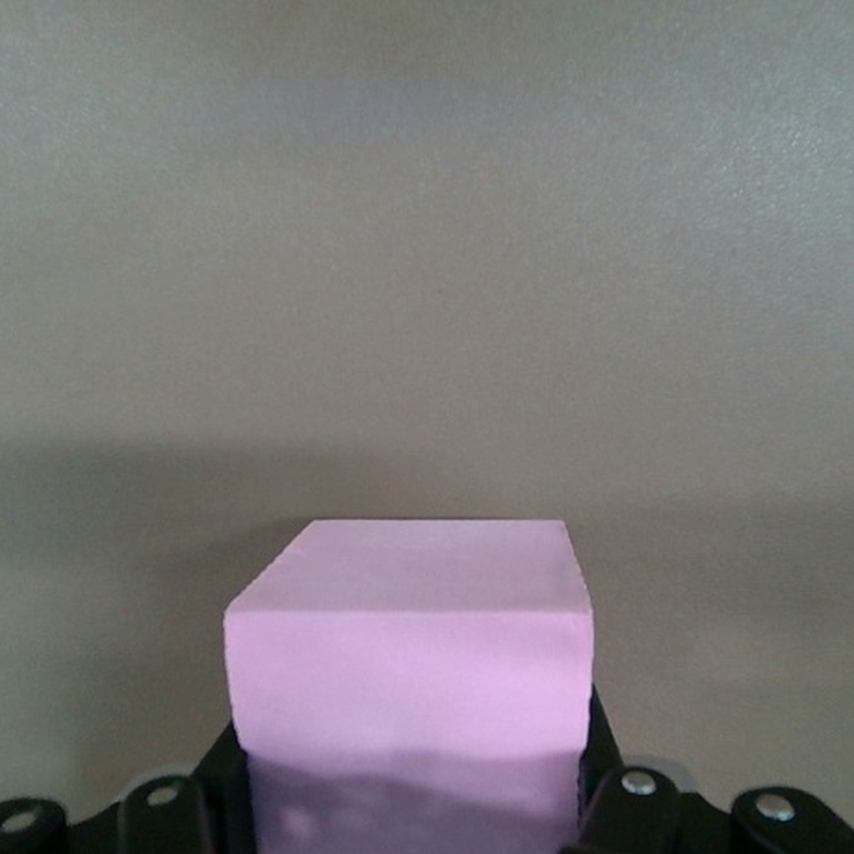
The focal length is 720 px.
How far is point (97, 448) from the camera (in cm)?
19.2
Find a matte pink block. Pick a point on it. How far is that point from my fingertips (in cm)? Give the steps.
Where the fingertips would meet: at (424, 710), depth ≈ 16.4 cm
Matte pink block: at (407, 658), depth ≈ 11.7 cm
Ahead = object depth - fingertip depth = 11.7 - 16.4 = -4.7 cm
Right of the fingertips ≈ 0.0 cm
Down from the fingertips ≈ -2.6 cm
Distance = √(ahead² + right² + down²) = √((-4.7)² + 0.0² + (-2.6)²) = 5.4 cm
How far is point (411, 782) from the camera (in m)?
0.120
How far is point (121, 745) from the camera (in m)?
0.209
